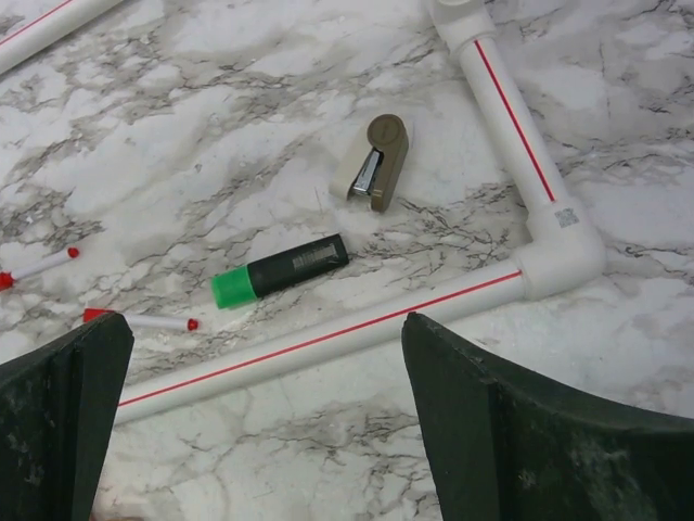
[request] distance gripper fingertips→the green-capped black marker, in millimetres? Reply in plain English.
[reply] The green-capped black marker is 194 millimeters away.
